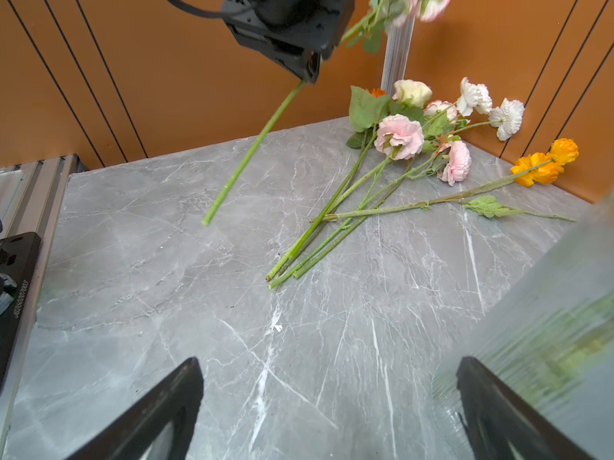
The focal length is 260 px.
please estimate depth for the pink bloom at pixel 398,142
Give it in centimetres. 41.5
open gripper how much for the pink bloom at pixel 398,142? Give it in centimetres. 7.6
What's the distance from my viewpoint to the green leaf at pixel 367,107? Give it in centimetres. 53.2
